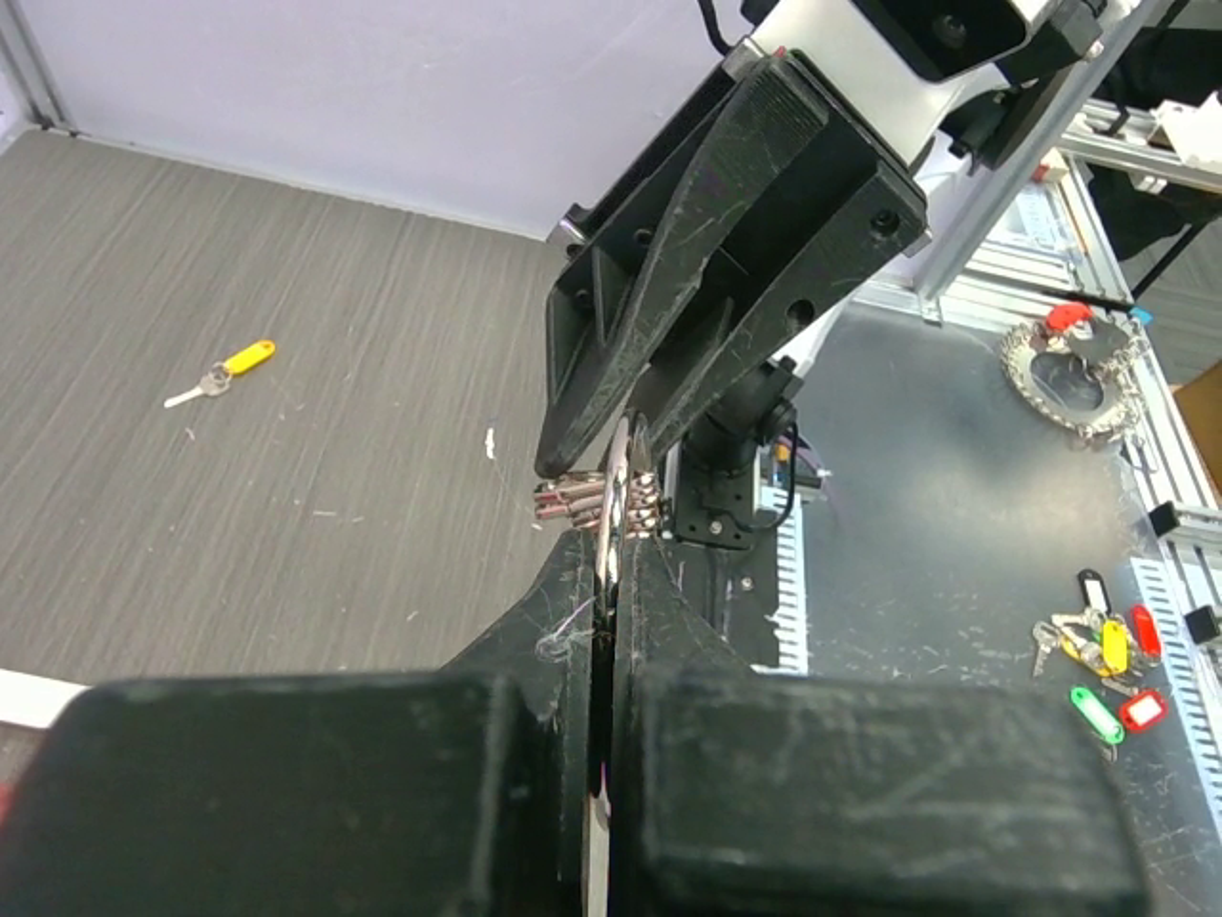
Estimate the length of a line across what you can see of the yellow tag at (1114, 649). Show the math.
Actual size ≈ 4.6 cm
Opposite edges: (1114, 621), (1114, 671)
Apparent size = 671 - 621 = 50 px
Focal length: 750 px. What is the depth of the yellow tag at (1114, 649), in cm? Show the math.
Depth = focal length × actual size / apparent size = 750 × 4.6 / 50 = 69.0 cm
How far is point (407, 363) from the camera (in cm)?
69.9
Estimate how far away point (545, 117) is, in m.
0.775
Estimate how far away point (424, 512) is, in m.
0.617
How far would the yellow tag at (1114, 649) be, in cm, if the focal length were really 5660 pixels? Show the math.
Depth = focal length × actual size / apparent size = 5660 × 4.6 / 50 = 520.7 cm
